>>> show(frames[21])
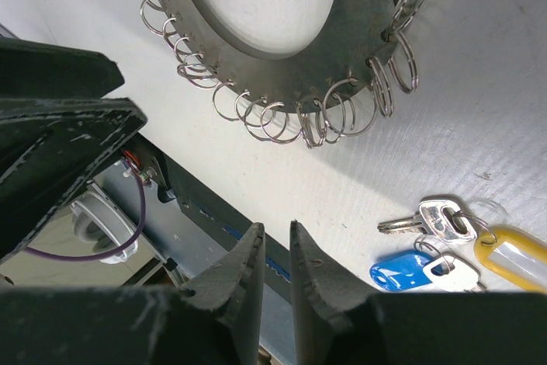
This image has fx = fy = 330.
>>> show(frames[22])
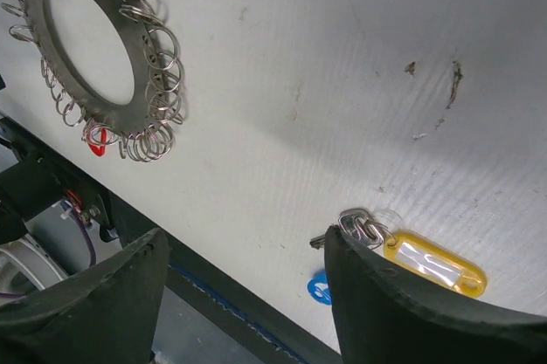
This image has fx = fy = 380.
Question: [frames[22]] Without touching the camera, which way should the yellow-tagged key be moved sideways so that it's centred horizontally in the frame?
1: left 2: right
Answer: 1

